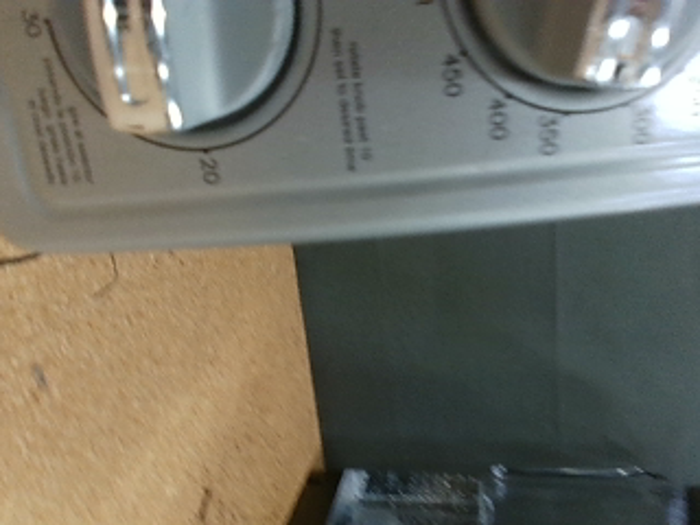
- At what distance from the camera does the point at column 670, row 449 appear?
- I'd estimate 51.1 cm.
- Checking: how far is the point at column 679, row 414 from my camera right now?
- 49.7 cm or so.
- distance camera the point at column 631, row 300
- Its depth is about 46.7 cm.
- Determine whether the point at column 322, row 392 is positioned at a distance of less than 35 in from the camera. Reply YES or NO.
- YES
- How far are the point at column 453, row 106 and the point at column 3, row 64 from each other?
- Estimated: 7.3 cm.
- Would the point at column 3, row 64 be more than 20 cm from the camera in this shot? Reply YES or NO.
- NO
